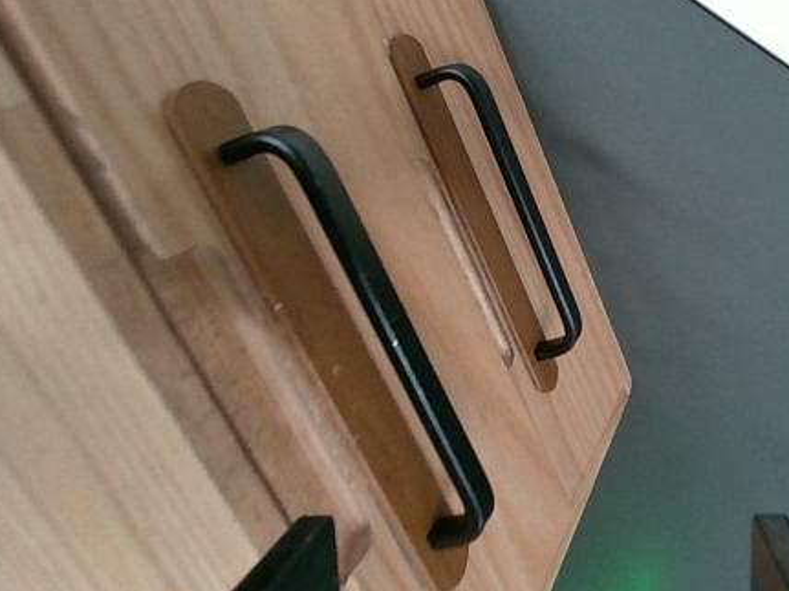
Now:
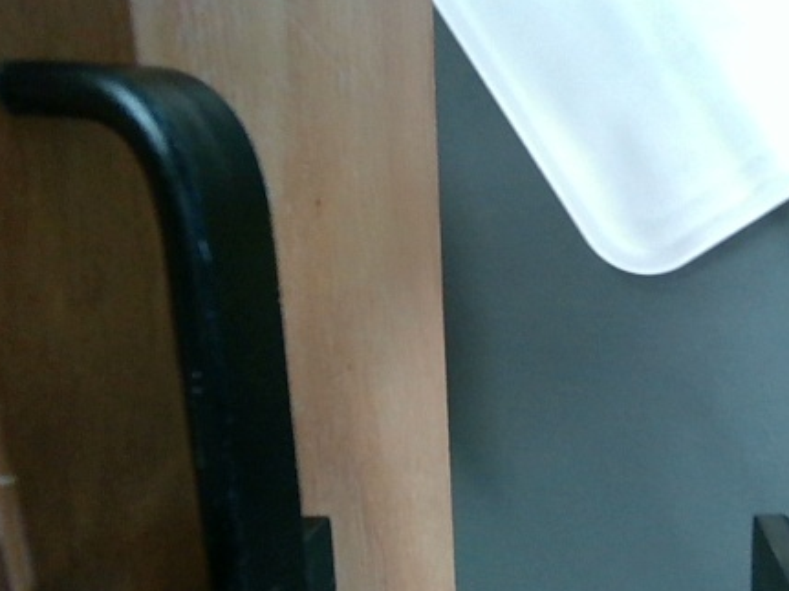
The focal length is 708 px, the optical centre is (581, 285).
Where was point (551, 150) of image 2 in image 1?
[750, 17]
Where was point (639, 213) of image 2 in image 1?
out of view
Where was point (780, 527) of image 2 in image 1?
on the gripper
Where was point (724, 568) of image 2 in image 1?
out of view
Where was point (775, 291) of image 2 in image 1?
out of view
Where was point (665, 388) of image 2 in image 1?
out of view
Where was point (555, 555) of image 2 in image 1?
out of view
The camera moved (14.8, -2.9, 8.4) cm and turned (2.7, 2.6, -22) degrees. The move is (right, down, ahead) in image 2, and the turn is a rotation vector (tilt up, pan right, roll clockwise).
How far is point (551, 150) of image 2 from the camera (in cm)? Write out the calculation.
Same point in image 1: (750, 17)
Lens distortion: small
With the camera's turn undone = (750, 17) rotated by (-2.7, -2.6, 22) degrees = (794, 131)
Disparity in x = 794 - 551 = 243 px
Pixels from centre = 794 - 581 = 213 px
Depth = (focal length · move right - pixels from centre · move ahead) / disparity = (708 · 14.8 - 213 · 8.4) / 243 = (10478.4 - 1789.2) / 243 = 8689.2 / 243 = 35.8 cm
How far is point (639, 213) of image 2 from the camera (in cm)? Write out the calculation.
Same point in image 1: out of view, so can't triangulate
Depth by eye ≈ 34.4 cm
